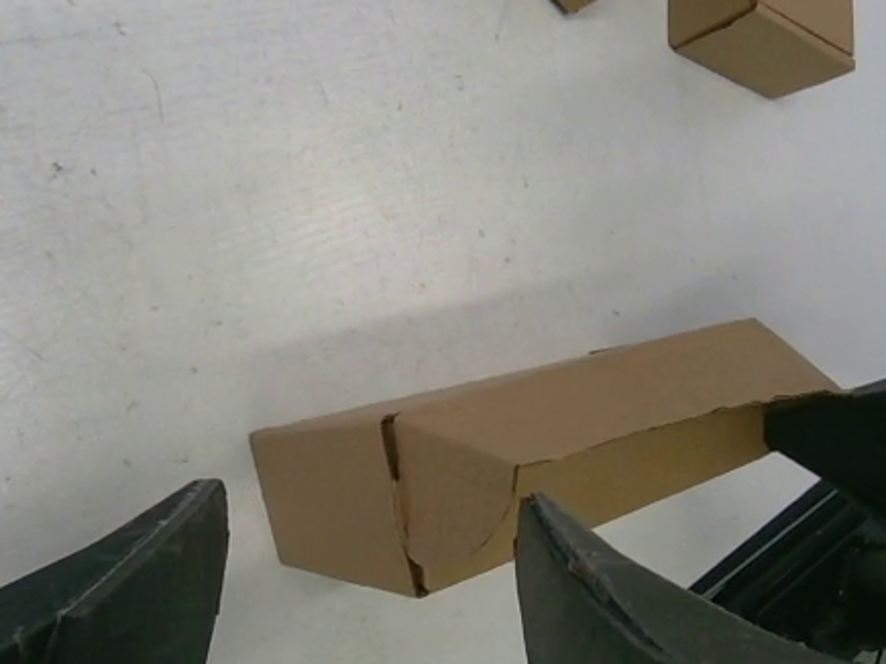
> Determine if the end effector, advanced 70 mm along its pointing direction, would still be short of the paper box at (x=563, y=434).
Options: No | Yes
No
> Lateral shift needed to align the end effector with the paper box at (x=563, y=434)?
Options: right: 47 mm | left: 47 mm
right: 47 mm
